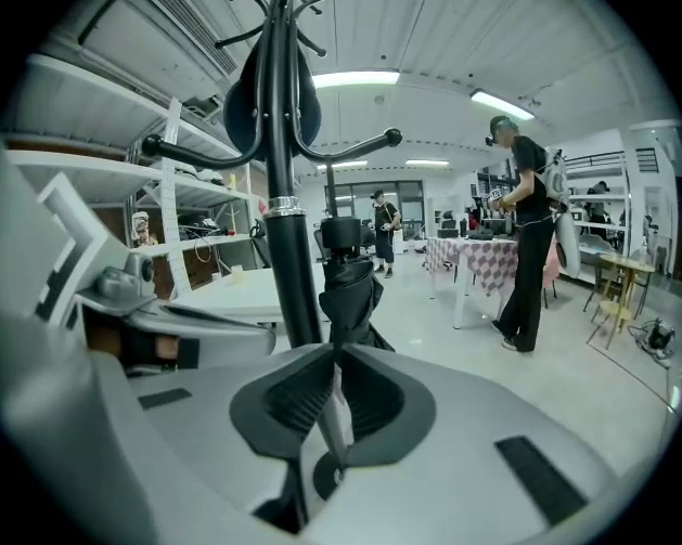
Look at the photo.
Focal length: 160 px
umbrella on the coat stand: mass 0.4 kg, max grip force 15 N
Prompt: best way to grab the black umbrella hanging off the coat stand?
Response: by its handle, lift gently

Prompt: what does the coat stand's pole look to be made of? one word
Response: Metal

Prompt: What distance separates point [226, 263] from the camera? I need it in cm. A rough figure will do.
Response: about 182 cm

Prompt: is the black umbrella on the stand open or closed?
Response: The umbrella is closed.

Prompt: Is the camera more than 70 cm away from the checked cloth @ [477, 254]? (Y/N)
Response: Y

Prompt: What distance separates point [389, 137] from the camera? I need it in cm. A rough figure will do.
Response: about 14 cm

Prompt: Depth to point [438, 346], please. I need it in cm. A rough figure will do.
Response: about 117 cm

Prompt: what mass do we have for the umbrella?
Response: 0.4 kg

